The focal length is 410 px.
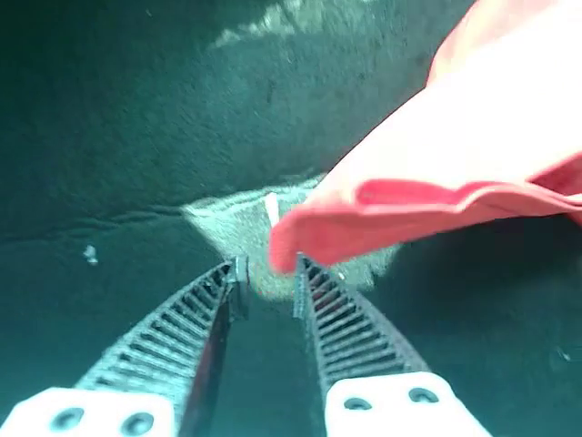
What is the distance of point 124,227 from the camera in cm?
31.3

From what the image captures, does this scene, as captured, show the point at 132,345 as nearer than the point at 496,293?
Yes

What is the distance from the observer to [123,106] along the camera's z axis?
1.035 ft

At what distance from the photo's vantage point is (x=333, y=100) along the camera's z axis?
0.28 metres

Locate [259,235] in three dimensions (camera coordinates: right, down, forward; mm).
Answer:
(-15, 16, 292)

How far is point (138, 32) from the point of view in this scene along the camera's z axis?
312 mm

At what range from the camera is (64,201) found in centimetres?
32.5

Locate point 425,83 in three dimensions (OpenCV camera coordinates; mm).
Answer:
(94, -84, 270)

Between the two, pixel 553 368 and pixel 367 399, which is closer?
pixel 367 399

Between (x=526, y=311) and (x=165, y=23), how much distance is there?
0.32 metres

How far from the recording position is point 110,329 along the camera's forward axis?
317mm

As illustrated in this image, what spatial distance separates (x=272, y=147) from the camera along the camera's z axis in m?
0.29

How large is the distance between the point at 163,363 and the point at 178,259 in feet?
0.73

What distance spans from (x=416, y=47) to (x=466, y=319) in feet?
0.59

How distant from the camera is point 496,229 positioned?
10.37 inches

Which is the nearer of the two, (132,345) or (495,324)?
(132,345)

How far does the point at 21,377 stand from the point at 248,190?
244 mm
